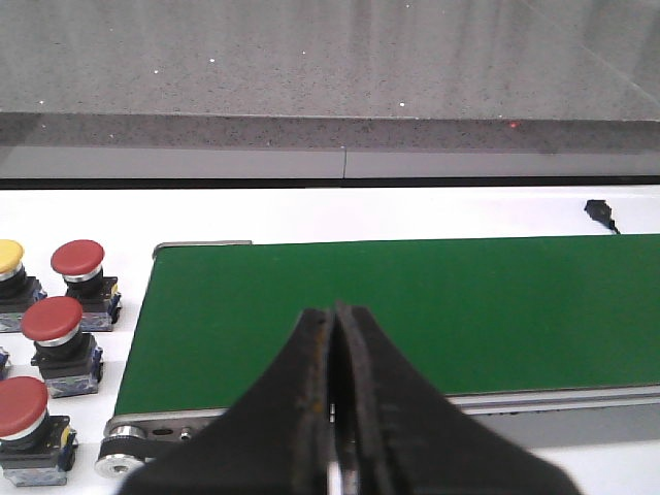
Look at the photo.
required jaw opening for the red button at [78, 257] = 4 cm
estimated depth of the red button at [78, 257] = 39 cm
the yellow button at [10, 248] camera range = 40 cm
